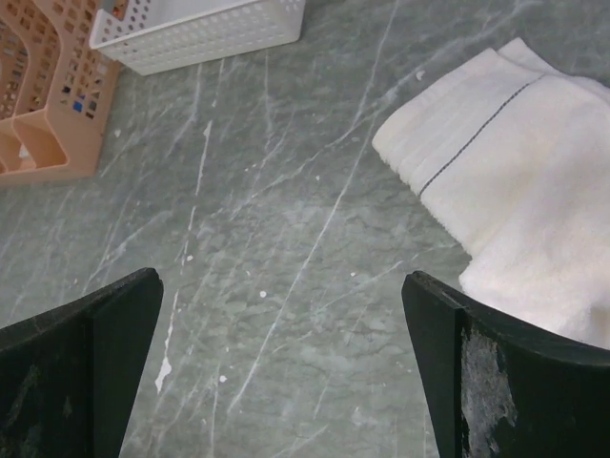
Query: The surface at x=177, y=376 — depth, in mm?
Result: 445
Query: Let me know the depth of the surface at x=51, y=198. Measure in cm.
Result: 64
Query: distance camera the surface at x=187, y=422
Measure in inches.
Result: 17
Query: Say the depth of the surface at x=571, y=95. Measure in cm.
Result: 30
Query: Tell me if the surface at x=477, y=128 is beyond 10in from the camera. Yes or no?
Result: Yes.
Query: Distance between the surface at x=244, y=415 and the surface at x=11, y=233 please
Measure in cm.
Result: 54
